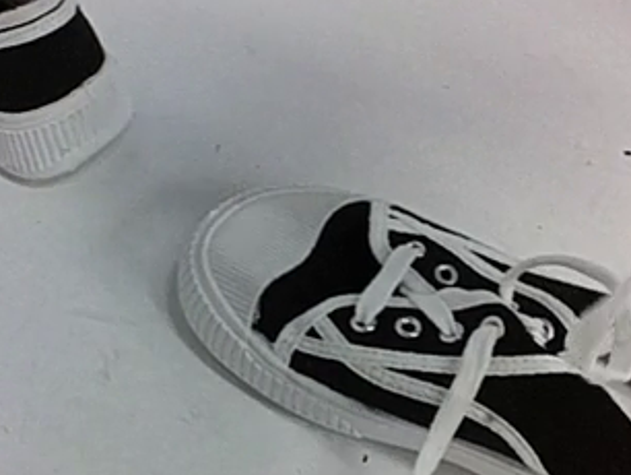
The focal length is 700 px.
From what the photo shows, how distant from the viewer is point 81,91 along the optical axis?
11.95 inches

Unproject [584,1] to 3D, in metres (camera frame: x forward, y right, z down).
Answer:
(0.457, 0.192, -0.168)

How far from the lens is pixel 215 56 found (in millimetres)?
394

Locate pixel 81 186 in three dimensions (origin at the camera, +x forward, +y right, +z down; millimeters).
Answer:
(330, -114, -25)

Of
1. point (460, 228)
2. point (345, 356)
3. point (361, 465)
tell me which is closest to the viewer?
point (345, 356)

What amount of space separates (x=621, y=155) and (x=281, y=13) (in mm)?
220

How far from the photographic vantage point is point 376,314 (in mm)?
234

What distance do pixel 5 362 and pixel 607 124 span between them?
1.107 feet

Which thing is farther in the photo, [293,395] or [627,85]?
[627,85]

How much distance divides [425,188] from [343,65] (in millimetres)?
99

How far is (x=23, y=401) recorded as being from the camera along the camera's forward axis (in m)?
0.26

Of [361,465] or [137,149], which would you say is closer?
[361,465]

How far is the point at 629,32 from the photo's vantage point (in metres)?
0.44

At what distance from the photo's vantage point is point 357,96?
1.240 feet

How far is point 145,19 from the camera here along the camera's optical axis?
16.31 inches

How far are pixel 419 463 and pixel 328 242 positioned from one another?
89 millimetres

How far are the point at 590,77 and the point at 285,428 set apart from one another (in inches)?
11.25

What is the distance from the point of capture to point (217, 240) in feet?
0.87

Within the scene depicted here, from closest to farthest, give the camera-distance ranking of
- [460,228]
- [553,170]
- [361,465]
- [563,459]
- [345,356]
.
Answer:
[563,459] → [345,356] → [361,465] → [460,228] → [553,170]

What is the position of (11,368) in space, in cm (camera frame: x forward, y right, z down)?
(27.0, -12.6, 5.4)

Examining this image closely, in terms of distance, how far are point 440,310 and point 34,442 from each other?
16.2 cm

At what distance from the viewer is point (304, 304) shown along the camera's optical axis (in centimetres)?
24.6
